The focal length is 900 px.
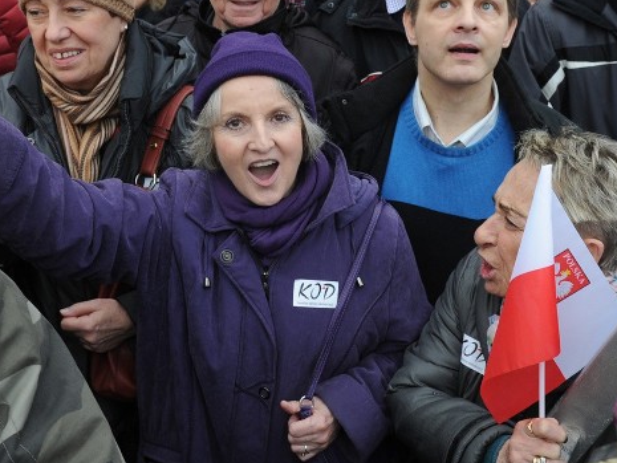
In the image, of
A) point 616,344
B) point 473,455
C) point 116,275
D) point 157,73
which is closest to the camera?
point 616,344

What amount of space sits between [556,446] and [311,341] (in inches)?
35.9

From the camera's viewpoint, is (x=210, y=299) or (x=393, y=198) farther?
(x=393, y=198)

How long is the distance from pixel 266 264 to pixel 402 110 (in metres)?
0.99

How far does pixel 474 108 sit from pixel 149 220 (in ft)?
4.07

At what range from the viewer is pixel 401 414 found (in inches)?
94.1

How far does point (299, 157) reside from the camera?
2622mm

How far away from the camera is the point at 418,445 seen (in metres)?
2.31

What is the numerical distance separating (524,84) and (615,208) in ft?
4.15

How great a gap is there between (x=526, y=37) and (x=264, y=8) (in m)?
1.08

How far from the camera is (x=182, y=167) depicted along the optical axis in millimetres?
2946

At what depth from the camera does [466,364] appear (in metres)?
2.41

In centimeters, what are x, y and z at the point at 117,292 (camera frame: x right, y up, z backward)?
(-59, -19, -280)

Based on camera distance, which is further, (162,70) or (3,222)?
(162,70)

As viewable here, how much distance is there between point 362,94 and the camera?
3.17m

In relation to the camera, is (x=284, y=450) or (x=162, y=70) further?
(x=162, y=70)

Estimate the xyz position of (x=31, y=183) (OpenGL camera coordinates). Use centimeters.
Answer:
(-65, 11, -211)

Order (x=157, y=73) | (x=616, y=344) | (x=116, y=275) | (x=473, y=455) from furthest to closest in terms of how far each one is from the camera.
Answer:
1. (x=157, y=73)
2. (x=116, y=275)
3. (x=473, y=455)
4. (x=616, y=344)

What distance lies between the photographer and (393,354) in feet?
8.63

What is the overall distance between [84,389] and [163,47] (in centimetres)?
178

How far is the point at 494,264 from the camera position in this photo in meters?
2.36

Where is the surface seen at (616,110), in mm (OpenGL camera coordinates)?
(1146, 450, -3331)

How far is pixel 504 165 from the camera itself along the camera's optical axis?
304 centimetres
